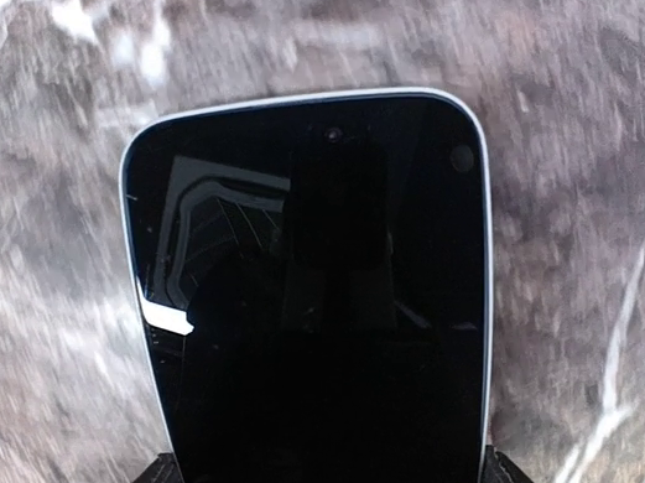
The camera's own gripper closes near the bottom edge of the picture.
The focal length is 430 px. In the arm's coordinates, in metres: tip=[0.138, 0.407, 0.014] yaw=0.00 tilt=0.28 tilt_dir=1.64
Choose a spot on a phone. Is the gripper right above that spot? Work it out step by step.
Phone: at (310, 229)
Going straight down, the gripper lands at: (331, 478)
Gap right in the picture ~ -0.004 m
Gap up in the picture ~ 0.060 m
Picture right, in the arm's axes = (cos(yaw), sin(yaw)) = (cos(0.00), sin(0.00)) = (1.000, 0.000)
Picture up, in the arm's axes = (-sin(yaw), cos(yaw)) = (0.000, 1.000)
Move = gap right * picture right + gap up * picture up = -0.004 * (1.000, 0.000) + 0.060 * (0.000, 1.000) = (-0.004, 0.060) m
Target = tip + move = (0.138, 0.407) + (-0.004, 0.060) = (0.134, 0.467) m
Length of the move = sqrt((-0.004)**2 + 0.060**2) = 0.060 m
Lined up (within 0.02 m)? 0.060 >= 0.02, so no
